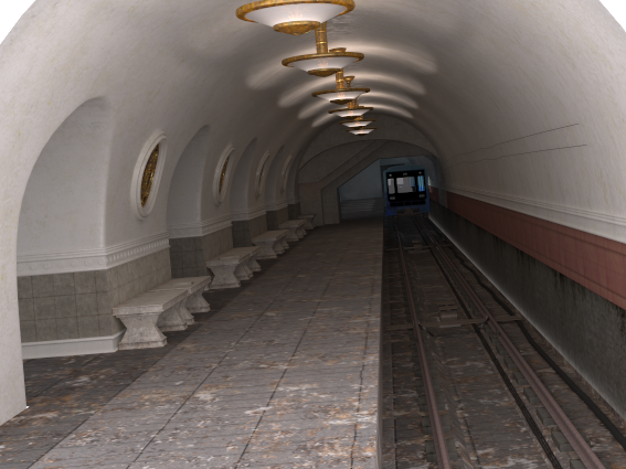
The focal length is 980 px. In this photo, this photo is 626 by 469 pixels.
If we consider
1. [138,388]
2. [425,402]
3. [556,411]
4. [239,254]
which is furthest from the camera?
[239,254]

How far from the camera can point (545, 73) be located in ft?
33.2

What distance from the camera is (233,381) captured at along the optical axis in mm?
9332

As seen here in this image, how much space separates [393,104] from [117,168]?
17858mm

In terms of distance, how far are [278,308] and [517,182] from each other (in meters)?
4.82

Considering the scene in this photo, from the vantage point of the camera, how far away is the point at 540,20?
8.62 m

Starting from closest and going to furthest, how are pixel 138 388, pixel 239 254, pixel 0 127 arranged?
pixel 0 127
pixel 138 388
pixel 239 254

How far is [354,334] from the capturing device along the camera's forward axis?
37.2ft

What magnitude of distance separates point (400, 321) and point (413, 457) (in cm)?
889

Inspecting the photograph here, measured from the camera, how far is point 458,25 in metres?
11.5

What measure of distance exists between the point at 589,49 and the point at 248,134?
1321cm

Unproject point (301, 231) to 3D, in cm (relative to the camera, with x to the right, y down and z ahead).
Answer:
(-36, -12, 3259)

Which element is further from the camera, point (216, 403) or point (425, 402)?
point (425, 402)

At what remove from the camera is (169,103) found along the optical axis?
42.1 ft

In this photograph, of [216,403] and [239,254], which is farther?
[239,254]

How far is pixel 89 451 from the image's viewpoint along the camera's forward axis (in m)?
7.26

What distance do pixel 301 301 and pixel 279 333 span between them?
291 centimetres

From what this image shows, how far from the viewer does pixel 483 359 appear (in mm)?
15040

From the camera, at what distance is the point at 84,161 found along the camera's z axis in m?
11.4

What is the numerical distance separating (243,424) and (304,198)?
30220 mm

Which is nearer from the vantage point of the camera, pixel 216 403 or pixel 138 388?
pixel 216 403

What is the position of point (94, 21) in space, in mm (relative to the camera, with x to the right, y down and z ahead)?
(-1877, -1831, 8413)

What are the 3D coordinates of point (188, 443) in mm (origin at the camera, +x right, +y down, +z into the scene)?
(-898, 1504, 7240)
